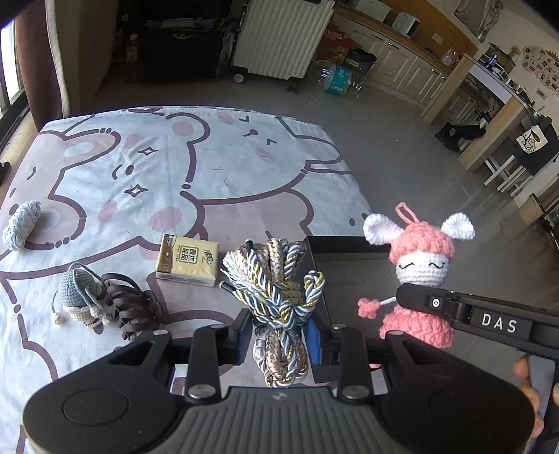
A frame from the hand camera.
The distance of the surface at 136,170 from the surface at 346,249 is about three hundred sixty-two millimetres.
The photo places the surface at 136,170 at a depth of three hundred seventy-three millimetres.
The depth at the surface at 346,249 is three hundred seventy-four millimetres.
The surface at 316,221 appears at a camera distance of four hundred thirty-four millimetres.
Measured from the camera, the surface at 86,163 is three hundred fifty-one millimetres away.
The camera's distance to the surface at 475,255 comes out to nine hundred twenty-seven millimetres.
The surface at 419,206 has a depth from the camera of nine hundred nineteen millimetres.
